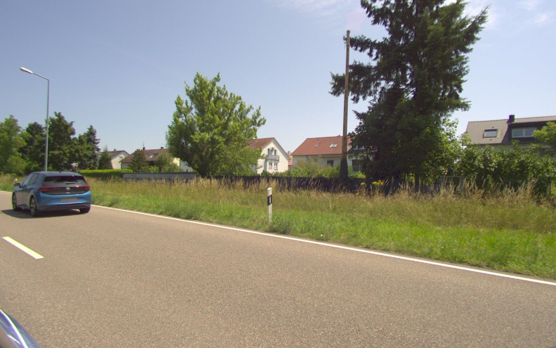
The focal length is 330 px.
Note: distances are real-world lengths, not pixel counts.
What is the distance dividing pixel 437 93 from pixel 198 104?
20375 millimetres

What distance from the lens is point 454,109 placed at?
1978cm

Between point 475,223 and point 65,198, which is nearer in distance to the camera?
point 475,223

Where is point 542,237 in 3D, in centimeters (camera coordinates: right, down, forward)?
(548, 128, 687)

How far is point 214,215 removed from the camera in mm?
11174

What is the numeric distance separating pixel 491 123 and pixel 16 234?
52181 mm

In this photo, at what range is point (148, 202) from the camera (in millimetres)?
15502

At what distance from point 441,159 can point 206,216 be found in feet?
42.6

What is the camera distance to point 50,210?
9.87 meters

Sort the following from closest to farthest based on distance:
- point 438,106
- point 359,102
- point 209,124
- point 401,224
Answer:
point 401,224 → point 438,106 → point 359,102 → point 209,124

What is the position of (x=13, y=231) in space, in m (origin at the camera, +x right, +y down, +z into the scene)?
(-6.85, 1.44, 8.62)

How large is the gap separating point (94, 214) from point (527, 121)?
50.4m

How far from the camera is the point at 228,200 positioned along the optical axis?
15649 mm

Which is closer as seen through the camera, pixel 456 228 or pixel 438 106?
pixel 456 228

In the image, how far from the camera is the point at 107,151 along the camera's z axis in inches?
2129

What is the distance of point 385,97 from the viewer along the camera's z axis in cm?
2369

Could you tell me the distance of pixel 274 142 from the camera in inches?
2739

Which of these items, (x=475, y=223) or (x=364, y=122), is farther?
(x=364, y=122)

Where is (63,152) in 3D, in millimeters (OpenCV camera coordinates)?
(-29825, -2839, 46054)

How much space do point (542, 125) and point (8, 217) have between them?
1928 inches

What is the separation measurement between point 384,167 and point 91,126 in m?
73.6

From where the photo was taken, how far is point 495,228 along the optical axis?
8323 mm

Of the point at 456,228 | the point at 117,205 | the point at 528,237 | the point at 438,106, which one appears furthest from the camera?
the point at 438,106
